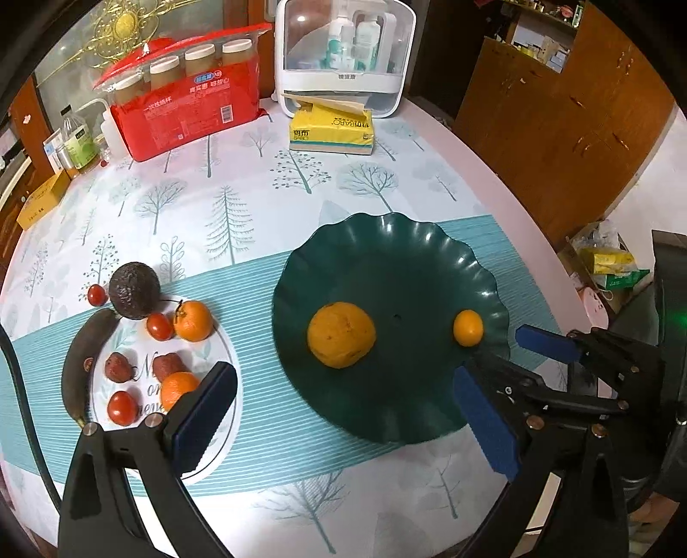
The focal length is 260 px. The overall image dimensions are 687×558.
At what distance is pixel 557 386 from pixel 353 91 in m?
0.579

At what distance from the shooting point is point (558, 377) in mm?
238

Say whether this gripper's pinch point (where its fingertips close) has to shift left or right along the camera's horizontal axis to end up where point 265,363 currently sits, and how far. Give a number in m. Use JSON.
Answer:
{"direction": "left", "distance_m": 0.069}

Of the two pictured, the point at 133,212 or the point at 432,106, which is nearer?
the point at 133,212

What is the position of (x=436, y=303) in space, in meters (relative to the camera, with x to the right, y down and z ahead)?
(0.099, 0.013, 0.265)

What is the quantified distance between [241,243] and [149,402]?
20.5cm

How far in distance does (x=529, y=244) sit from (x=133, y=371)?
557 millimetres

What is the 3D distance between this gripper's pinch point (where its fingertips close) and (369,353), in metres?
0.109

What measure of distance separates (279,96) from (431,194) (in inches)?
13.29

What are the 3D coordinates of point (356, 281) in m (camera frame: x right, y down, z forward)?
(0.015, -0.010, 0.270)

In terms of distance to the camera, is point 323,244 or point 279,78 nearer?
point 323,244

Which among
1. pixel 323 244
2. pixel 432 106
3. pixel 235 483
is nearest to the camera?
pixel 235 483

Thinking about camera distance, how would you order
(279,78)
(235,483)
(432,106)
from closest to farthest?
1. (235,483)
2. (279,78)
3. (432,106)

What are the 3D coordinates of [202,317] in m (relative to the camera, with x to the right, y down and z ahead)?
(-0.126, 0.024, 0.214)

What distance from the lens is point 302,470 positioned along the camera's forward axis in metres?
0.185

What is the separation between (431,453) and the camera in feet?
0.651

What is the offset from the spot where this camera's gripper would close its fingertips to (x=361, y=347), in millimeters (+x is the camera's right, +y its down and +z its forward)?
(15, 7, 63)

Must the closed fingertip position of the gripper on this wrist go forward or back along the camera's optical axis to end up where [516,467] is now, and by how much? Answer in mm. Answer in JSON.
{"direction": "back", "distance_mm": 79}

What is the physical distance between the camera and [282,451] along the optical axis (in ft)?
0.628

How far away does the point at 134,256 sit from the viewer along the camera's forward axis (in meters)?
0.266

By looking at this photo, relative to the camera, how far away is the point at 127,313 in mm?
199

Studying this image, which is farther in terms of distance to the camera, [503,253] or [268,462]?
[503,253]

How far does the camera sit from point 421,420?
19.6 centimetres

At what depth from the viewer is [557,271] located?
0.321 meters

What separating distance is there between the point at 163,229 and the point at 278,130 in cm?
27.9

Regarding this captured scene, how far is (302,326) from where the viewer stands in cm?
23.0

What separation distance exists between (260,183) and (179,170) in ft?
0.549
